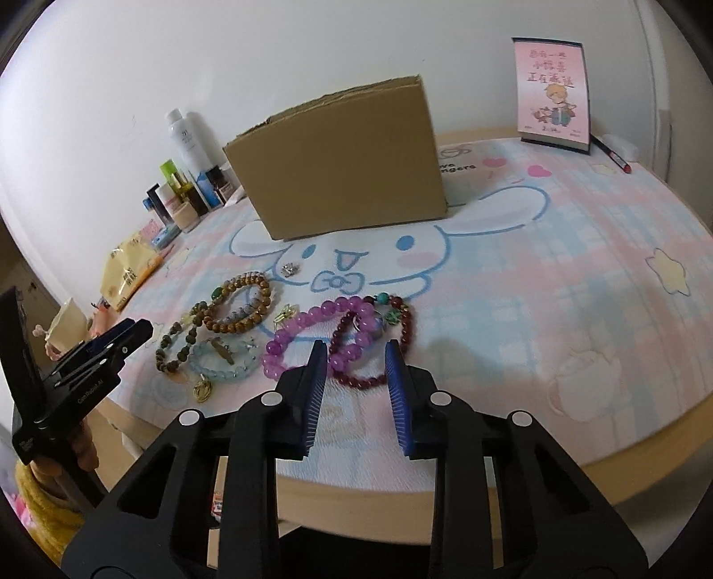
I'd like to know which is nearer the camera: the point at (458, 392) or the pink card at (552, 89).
It's the point at (458, 392).

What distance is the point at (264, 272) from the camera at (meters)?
Looks like 0.254 m.

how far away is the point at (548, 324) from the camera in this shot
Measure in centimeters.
It's about 12.5 cm away.

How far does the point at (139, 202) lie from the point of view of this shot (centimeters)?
The point at (139, 202) sits about 59.5 cm away.

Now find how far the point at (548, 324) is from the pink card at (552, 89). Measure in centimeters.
Estimated: 31.0 cm.

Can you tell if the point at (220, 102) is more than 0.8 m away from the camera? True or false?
False

